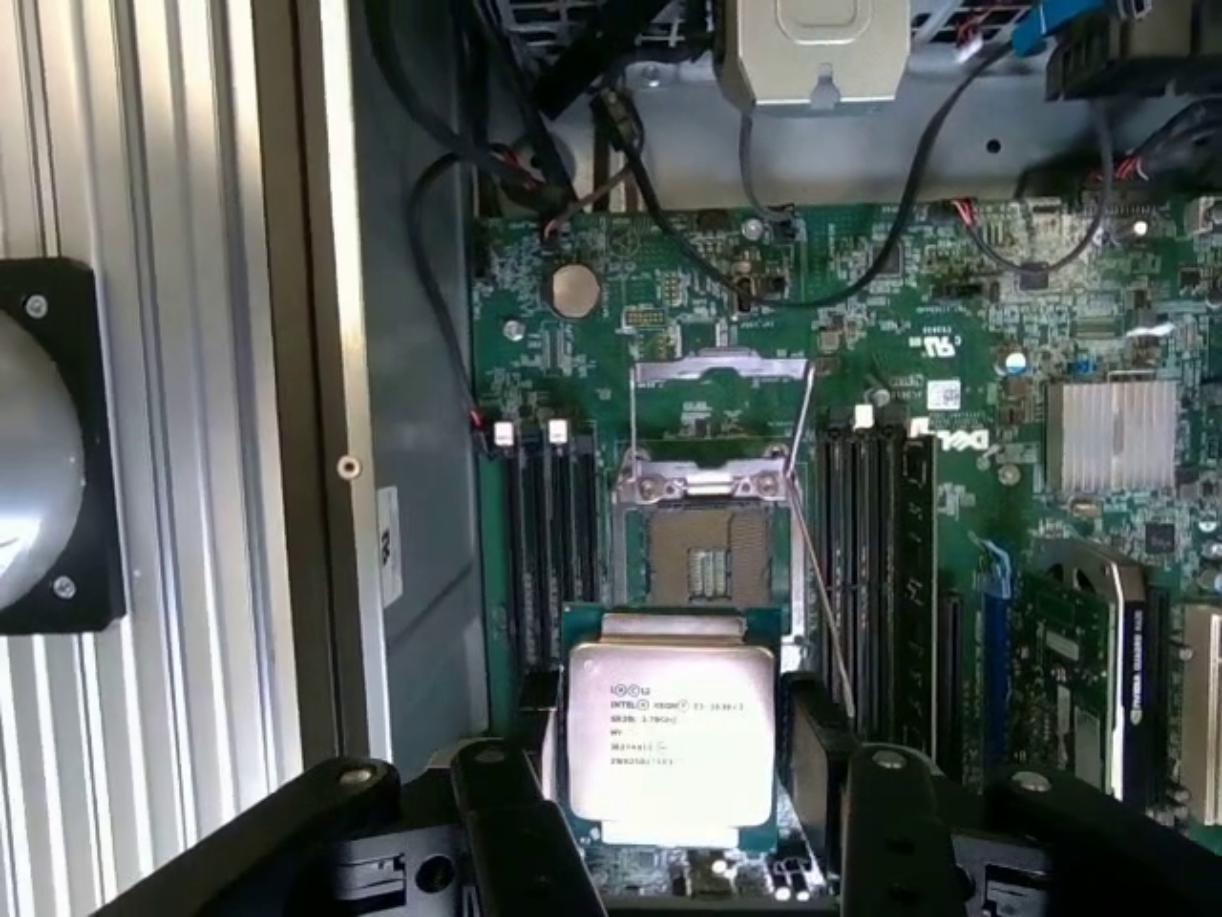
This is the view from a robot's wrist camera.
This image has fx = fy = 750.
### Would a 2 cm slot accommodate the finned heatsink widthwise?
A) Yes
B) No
B) No

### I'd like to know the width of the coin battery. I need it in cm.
2 cm.

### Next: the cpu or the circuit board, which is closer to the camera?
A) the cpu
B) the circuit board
A) the cpu

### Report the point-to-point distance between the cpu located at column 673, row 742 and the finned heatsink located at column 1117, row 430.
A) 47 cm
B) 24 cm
B) 24 cm

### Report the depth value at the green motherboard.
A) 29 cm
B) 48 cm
A) 29 cm

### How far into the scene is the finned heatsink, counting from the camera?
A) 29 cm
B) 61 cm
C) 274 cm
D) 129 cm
A) 29 cm

